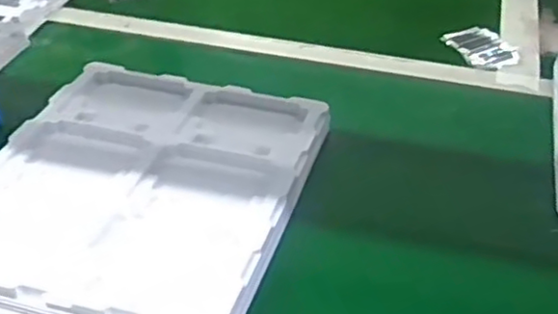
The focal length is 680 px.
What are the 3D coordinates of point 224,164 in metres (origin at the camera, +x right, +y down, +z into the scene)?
(-0.052, 0.008, 0.655)

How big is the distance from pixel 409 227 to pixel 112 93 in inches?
13.77

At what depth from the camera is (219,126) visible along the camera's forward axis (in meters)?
0.710

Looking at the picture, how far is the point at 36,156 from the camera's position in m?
0.656

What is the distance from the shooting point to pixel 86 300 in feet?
1.690

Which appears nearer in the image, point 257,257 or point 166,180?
point 257,257

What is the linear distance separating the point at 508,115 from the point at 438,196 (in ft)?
0.636

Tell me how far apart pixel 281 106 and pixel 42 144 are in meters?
0.245

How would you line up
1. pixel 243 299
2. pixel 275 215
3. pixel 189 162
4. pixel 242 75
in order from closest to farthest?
1. pixel 243 299
2. pixel 275 215
3. pixel 189 162
4. pixel 242 75

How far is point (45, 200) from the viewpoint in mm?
613

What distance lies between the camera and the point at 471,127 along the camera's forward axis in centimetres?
78.6

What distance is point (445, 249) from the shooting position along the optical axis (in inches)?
25.10

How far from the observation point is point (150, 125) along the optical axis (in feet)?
2.282

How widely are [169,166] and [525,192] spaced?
1.141 ft

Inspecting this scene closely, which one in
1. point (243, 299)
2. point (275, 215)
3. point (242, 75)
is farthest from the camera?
point (242, 75)

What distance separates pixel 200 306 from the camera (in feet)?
1.671

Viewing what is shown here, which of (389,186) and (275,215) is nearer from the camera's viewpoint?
(275,215)

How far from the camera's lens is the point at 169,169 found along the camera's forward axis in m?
0.647

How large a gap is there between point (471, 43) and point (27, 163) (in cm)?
60.5

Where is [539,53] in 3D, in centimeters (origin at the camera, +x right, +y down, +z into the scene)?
(35.5, -14.0, 90.9)

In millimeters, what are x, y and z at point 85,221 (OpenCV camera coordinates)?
(-167, 57, 598)

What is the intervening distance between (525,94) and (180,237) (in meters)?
0.484
